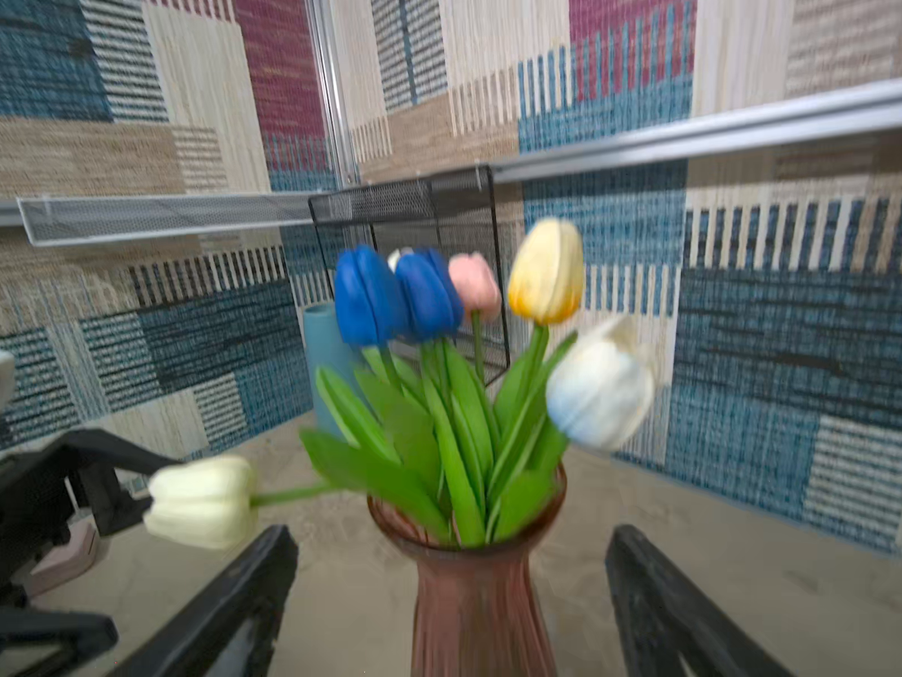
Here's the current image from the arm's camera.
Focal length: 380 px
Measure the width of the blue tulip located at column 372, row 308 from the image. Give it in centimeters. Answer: Around 2.9 centimeters, I'd say.
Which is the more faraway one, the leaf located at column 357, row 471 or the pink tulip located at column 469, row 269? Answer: The pink tulip, I'd say.
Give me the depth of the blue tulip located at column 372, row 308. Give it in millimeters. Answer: 164 millimeters.
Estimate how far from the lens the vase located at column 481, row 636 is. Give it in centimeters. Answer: 18.4 centimeters.
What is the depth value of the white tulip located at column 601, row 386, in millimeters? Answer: Approximately 127 millimeters.
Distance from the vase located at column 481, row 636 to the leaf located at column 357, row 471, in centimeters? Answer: Around 9.9 centimeters, point to point.
